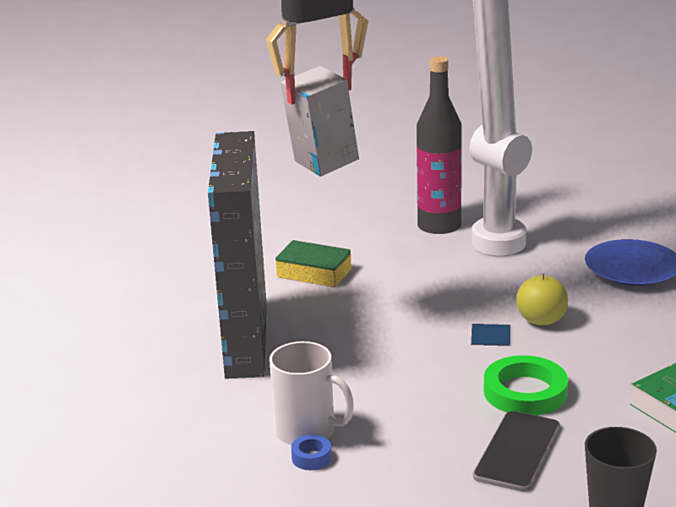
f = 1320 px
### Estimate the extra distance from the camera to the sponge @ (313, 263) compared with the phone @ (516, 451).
0.42 m

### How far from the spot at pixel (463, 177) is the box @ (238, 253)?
0.78 m

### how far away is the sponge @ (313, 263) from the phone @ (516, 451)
0.55 m

